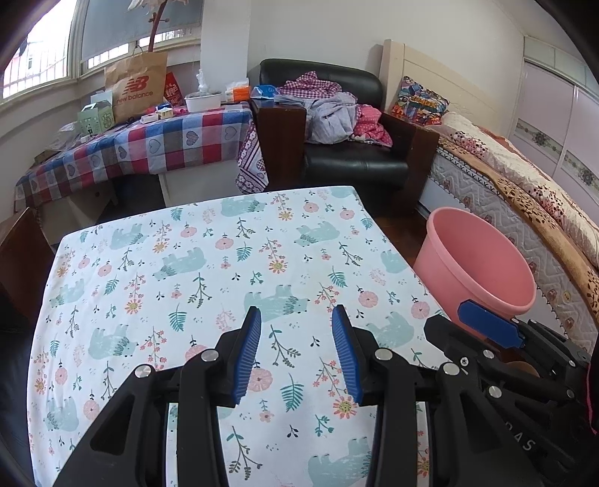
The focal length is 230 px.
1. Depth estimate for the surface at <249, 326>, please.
10.1 cm
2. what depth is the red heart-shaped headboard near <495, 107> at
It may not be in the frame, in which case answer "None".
None
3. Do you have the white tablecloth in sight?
Yes
